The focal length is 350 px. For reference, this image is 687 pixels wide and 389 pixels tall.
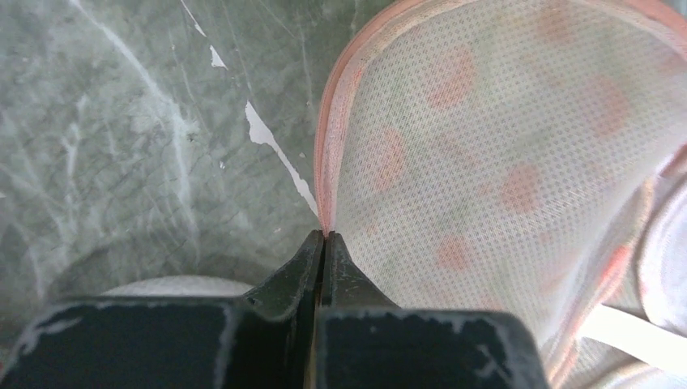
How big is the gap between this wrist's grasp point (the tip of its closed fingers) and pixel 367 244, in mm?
28

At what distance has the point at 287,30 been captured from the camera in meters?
0.160

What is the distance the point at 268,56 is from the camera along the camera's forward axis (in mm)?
163

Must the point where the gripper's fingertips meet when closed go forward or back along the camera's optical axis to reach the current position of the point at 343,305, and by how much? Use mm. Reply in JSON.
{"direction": "back", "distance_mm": 76}

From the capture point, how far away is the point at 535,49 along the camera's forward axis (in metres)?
0.158

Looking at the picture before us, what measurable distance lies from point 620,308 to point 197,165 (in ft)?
0.815

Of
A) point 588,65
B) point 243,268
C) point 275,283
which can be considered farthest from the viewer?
point 243,268

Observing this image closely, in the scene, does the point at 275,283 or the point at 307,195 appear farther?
the point at 307,195

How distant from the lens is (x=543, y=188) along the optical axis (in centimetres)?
15.7

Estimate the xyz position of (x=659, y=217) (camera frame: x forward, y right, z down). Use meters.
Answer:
(0.184, 0.168, 0.011)

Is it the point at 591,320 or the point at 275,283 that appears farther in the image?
the point at 591,320

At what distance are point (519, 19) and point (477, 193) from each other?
0.268 feet

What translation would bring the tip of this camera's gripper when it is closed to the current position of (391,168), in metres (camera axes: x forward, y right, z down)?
(0.014, 0.029, -0.030)

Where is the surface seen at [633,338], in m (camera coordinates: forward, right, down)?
(0.201, 0.169, 0.082)

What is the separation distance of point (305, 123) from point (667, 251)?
0.206m

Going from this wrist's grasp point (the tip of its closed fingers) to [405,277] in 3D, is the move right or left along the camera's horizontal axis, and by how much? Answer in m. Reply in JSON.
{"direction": "right", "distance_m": 0.038}

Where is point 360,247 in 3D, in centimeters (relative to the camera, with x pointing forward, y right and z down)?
(17.1, 0.9, 2.5)

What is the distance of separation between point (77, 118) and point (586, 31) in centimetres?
24.3

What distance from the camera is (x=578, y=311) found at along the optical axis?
198mm

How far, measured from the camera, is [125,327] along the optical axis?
3.3cm

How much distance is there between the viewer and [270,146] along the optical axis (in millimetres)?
176

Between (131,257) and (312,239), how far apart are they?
12.3 centimetres

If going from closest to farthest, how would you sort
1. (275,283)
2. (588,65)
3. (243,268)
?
(275,283) → (588,65) → (243,268)

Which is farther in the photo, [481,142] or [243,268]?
[243,268]

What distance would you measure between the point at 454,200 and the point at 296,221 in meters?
0.081

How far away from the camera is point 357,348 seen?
32mm

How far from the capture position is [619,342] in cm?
20.2
